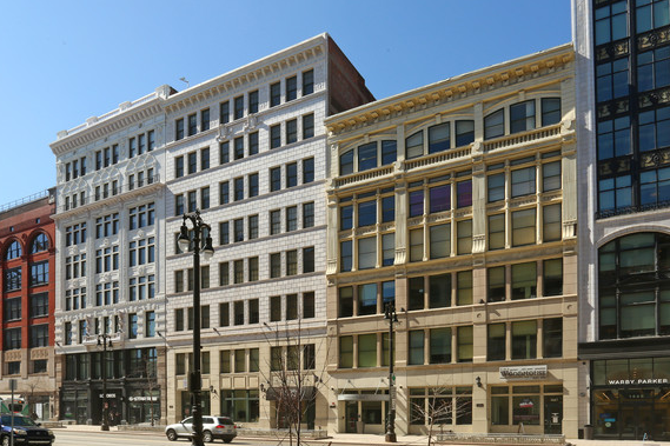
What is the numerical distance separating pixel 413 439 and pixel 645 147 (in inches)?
868

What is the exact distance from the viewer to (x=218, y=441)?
149ft

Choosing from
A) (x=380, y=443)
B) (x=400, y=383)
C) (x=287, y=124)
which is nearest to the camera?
(x=380, y=443)

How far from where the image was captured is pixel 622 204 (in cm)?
4680

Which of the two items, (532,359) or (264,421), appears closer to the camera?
(532,359)

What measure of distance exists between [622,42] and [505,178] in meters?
10.7

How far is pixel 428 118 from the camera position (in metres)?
55.7

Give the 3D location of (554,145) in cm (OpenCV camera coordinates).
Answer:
(1357, -482, 4921)

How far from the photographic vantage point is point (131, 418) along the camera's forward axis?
73.4 meters

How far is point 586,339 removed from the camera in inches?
1845

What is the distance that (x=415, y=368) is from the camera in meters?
53.6

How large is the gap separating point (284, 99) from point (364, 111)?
28.8ft

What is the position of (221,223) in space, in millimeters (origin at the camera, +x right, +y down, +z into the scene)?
(-9733, 0, 68110)

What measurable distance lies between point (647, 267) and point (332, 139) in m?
25.1

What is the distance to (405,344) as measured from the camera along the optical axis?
54.5 m

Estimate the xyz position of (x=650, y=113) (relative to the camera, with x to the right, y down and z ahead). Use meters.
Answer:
(18.41, -6.39, 46.38)

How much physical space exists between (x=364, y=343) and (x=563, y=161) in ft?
62.2

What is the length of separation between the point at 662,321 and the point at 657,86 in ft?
44.8

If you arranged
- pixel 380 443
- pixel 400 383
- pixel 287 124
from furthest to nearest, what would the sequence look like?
pixel 287 124, pixel 400 383, pixel 380 443

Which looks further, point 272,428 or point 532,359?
point 272,428

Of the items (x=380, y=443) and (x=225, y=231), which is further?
(x=225, y=231)

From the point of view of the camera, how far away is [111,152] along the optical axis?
79.7 m

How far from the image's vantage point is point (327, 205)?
197 ft
